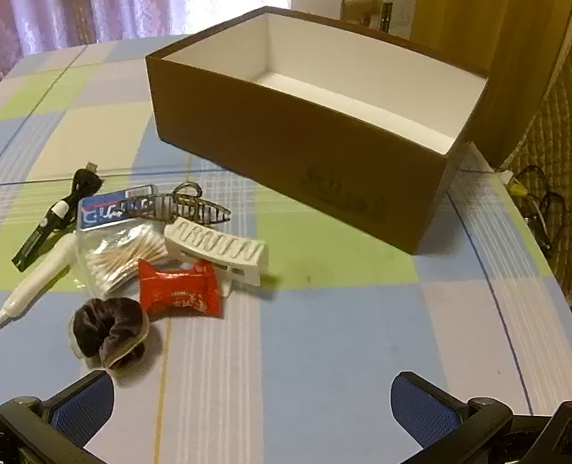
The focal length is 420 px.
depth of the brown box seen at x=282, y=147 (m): 0.430
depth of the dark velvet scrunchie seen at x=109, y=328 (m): 0.299
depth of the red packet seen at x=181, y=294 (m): 0.343
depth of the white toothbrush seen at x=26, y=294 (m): 0.345
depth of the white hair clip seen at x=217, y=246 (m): 0.354
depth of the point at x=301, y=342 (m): 0.339
